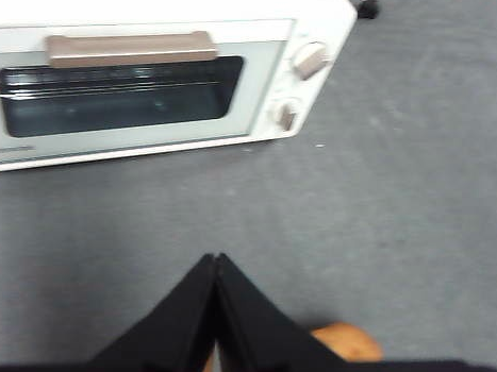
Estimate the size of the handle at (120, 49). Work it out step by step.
Physical span ≈ 13.3 cm
Endpoints: (47, 52), (215, 47)
Apparent span = √((215 − 47)² + (52 − 47)²) = 168 px
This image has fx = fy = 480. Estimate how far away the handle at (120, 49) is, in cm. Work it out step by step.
Depth = focal length × physical span / apparent span = 480 × 13.3 / 168 = 38.0 cm
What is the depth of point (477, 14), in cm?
91.2
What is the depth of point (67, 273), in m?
0.462
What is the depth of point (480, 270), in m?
0.555
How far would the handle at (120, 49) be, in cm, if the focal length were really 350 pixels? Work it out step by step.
Depth = focal length × physical span / apparent span = 350 × 13.3 / 168 = 27.7 cm
